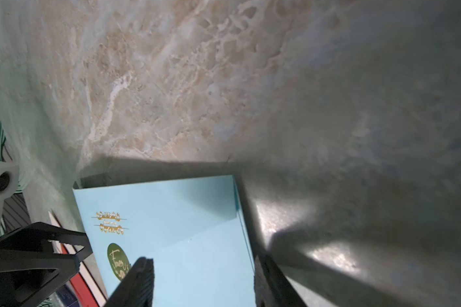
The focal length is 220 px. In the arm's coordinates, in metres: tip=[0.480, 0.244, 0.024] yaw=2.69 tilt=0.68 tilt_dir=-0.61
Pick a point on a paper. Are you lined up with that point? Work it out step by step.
Paper: pixel (185, 220)
Spot straight below the gripper: (222, 243)
Error right in the picture ≈ -0.023 m
Error up in the picture ≈ 0.002 m
Picture right, in the arm's axes = (cos(yaw), sin(yaw)) = (cos(2.69), sin(2.69)) = (-0.900, 0.436)
Picture up, in the arm's axes = (-sin(yaw), cos(yaw)) = (-0.436, -0.900)
Move = error right · picture right + error up · picture up = -0.023 · (-0.900, 0.436) + 0.002 · (-0.436, -0.900) = (0.020, -0.012) m
Goal = tip + move = (0.480, 0.244) + (0.020, -0.012) = (0.500, 0.232) m
Distance to move = √(0.020² + (-0.012)²) = 0.023 m
Lined up (within 0.02 m)? 0.023 ≥ 0.02, so no
